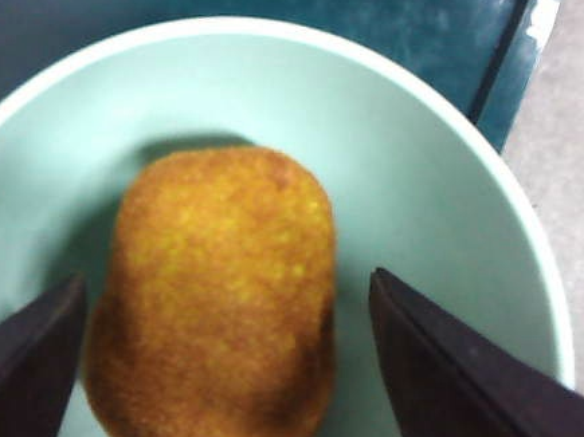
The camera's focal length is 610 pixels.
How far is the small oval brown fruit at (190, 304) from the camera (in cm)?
12.6
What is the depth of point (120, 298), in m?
0.122
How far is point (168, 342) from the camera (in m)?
0.115
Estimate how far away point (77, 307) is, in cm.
11.6
